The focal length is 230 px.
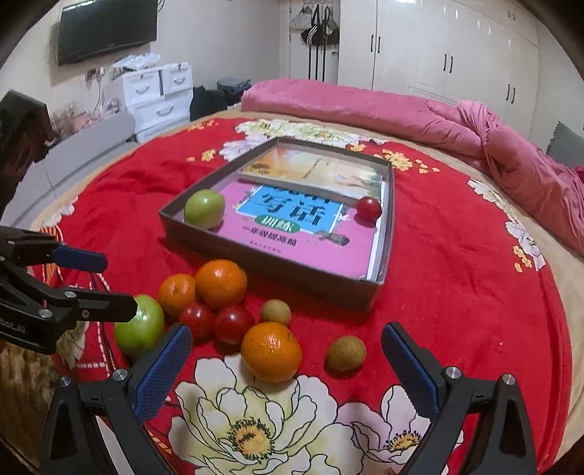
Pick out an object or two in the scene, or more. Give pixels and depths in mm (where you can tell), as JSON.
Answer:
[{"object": "small brown fruit", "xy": [345, 353], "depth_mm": 132}, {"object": "wall TV", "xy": [106, 26]}]

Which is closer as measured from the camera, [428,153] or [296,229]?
[296,229]

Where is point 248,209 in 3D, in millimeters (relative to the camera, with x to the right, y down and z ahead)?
(-52, -34, 273)

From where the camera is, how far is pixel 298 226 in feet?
0.819

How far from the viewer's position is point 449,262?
0.218 meters

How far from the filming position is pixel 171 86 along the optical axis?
1.135 metres

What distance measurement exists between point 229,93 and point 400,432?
6.836 feet

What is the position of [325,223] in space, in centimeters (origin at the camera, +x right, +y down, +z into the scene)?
(3.7, -1.6, 25.8)

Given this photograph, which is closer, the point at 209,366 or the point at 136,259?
the point at 209,366

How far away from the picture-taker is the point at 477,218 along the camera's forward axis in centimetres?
28.0

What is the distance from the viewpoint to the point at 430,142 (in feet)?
2.024

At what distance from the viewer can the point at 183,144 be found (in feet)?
1.490

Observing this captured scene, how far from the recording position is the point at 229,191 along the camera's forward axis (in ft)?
1.006

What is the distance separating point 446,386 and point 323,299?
0.132 m

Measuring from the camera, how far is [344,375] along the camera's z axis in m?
0.135

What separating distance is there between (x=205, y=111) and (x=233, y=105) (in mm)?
323

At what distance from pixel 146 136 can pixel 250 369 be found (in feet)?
4.927

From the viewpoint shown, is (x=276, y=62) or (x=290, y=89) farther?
(x=276, y=62)
